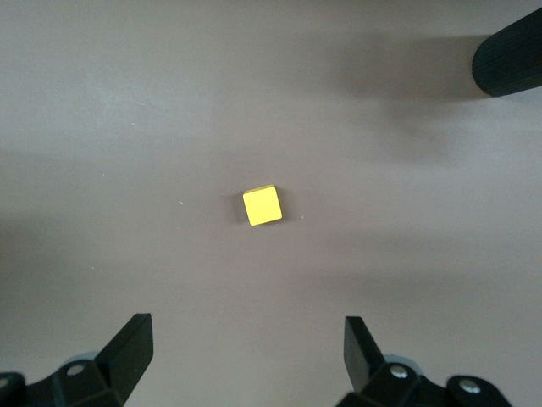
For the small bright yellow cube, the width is 4.7 cm.
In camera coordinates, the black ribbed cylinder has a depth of 43.6 cm.
